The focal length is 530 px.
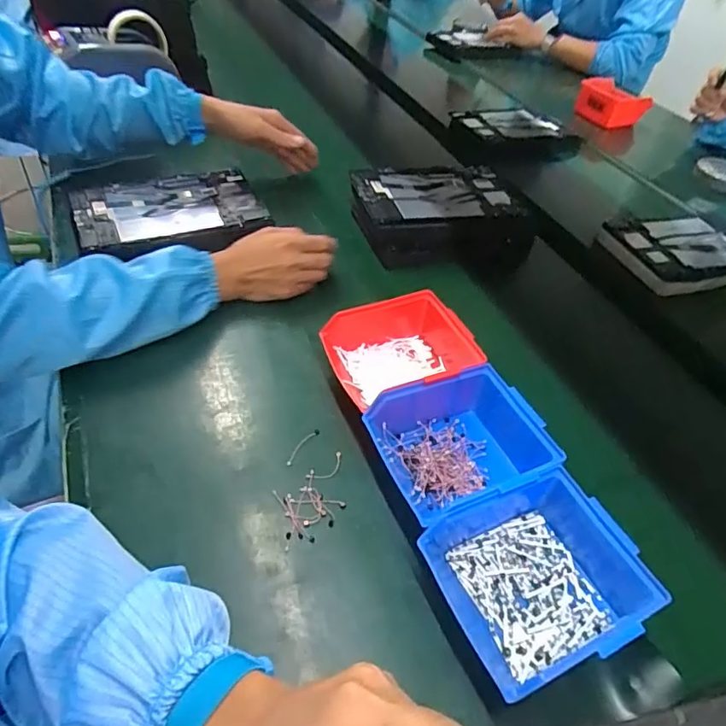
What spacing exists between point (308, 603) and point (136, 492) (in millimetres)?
180

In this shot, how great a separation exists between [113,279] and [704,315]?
3.509 ft

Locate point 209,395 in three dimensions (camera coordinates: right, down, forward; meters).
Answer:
(-0.156, 0.034, 0.536)

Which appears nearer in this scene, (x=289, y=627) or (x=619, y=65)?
(x=289, y=627)

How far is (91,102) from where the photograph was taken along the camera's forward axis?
2.410 feet

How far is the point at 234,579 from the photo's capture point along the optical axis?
0.41 metres

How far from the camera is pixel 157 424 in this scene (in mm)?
507

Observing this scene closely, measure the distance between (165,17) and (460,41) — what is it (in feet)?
3.02

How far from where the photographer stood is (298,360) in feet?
1.92

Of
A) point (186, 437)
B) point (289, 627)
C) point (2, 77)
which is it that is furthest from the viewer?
point (2, 77)

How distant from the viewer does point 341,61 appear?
1.45 meters

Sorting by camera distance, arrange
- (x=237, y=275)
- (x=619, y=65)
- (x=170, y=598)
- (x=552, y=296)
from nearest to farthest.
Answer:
(x=170, y=598), (x=237, y=275), (x=552, y=296), (x=619, y=65)

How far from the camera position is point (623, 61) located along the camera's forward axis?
4.618 ft

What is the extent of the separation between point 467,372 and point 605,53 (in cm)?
133.4

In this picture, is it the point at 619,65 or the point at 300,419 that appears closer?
the point at 300,419

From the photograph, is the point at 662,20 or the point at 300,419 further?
the point at 662,20

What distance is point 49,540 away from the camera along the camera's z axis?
0.34m

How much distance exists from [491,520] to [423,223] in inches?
16.88

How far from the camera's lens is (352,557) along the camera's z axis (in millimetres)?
432

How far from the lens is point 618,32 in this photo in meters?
1.44

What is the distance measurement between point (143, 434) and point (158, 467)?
41mm

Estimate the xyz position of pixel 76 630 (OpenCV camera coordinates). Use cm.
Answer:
(-16.3, 15.2, 29.8)

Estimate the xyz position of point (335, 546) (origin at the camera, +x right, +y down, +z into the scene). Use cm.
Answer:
(-2.3, 15.3, 43.7)
